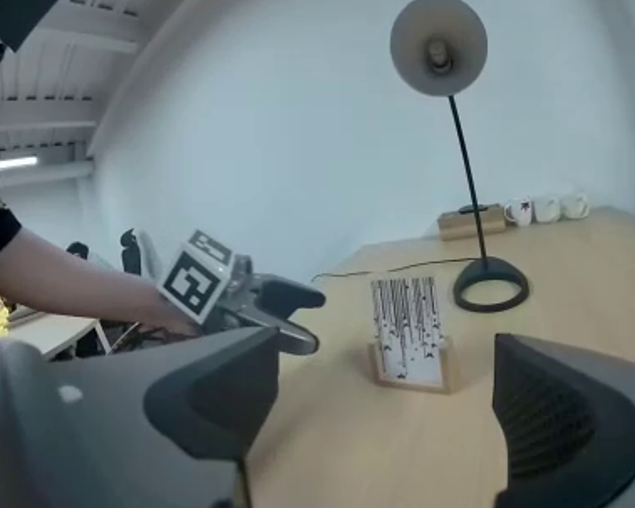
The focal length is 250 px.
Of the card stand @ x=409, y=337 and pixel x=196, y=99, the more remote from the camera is pixel x=196, y=99.
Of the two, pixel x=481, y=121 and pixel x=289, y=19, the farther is pixel x=289, y=19.
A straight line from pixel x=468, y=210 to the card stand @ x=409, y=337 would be 65.0 centimetres long.
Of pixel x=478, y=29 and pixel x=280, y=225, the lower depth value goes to pixel x=478, y=29.
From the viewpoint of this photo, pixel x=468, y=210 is 74.0 centimetres away.
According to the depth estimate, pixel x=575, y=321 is 23.2 centimetres from the camera.
